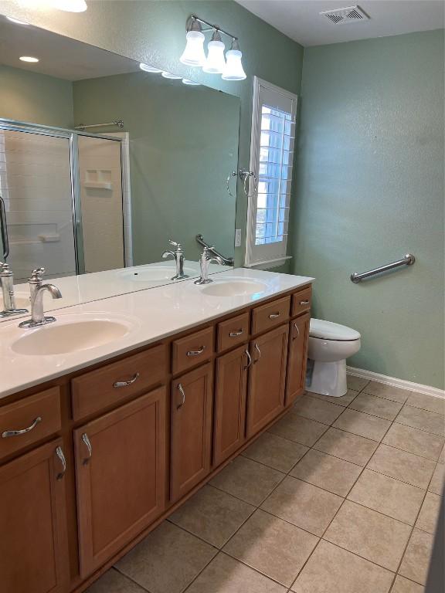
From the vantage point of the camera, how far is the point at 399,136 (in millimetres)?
3072

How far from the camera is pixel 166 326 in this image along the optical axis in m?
1.71

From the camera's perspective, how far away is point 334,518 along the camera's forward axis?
1993 mm

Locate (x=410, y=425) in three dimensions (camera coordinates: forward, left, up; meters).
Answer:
(2.84, -1.17, -0.80)

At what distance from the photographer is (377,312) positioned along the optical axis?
11.0ft

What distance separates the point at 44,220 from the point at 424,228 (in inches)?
96.2

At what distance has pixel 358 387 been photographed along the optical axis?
132 inches

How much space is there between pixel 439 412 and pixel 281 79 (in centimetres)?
248

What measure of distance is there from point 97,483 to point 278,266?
2366 mm

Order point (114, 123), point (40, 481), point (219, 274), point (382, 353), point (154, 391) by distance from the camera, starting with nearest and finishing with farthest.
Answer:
point (40, 481), point (154, 391), point (114, 123), point (219, 274), point (382, 353)

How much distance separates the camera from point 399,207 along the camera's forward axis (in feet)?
10.3

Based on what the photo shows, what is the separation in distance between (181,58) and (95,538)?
6.86 ft

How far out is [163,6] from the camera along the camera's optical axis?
213 cm

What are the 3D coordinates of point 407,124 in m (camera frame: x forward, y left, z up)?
(3.03, -1.23, 1.15)

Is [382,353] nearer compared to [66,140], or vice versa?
[66,140]

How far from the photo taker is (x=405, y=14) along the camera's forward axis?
2.63 meters

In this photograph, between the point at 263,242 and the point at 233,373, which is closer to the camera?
the point at 233,373

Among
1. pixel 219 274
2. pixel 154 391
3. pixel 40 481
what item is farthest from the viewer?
pixel 219 274

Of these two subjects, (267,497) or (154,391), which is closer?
(154,391)

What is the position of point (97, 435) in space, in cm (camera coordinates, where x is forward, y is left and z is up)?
(144, 39, -44)

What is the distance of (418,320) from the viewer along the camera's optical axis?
3199mm

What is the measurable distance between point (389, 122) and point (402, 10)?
2.24 feet

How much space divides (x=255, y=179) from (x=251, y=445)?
1680mm
